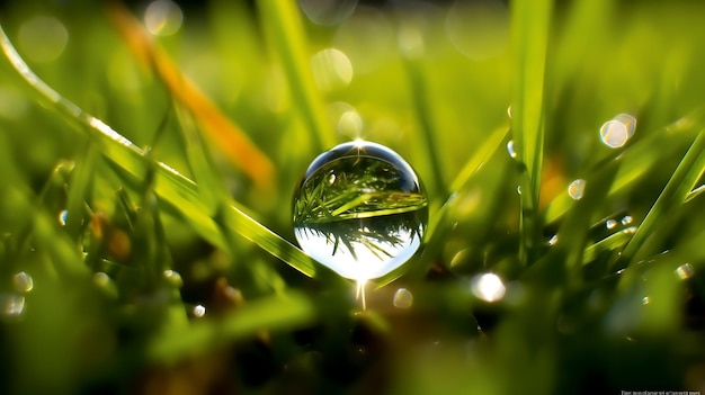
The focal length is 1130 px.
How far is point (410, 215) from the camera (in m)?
0.132
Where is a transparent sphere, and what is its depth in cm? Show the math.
Pixel: (359, 211)
Opposite edges: (336, 146), (384, 274)
Apparent size = sqrt((384 - 336)^2 + (274 - 146)^2) = 137 px
True size ≈ 1.6 cm
Distance = focal length * true size / apparent size = 1130 * 1.6 / 137 = 13.2 cm
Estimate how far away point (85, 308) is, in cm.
12.3
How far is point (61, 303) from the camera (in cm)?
12.1
